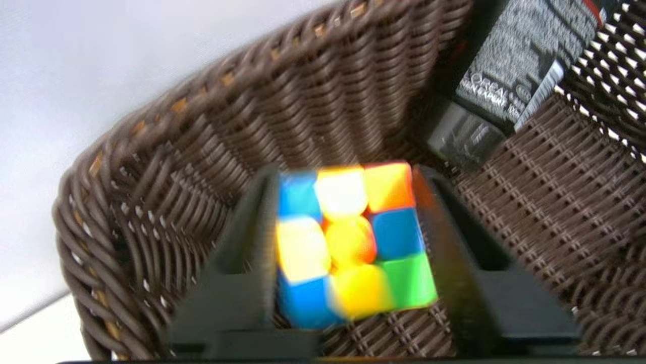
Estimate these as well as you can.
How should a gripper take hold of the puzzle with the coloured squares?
Grip it gently by two opposite sides so that its layers don't twist.

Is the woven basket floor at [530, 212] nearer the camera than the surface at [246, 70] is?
nope

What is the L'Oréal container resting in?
A woven basket

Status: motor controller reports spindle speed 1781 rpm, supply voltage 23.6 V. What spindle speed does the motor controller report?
The motor controller reports a spindle speed of 1781 rpm.

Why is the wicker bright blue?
It isn't blue; it's brown.

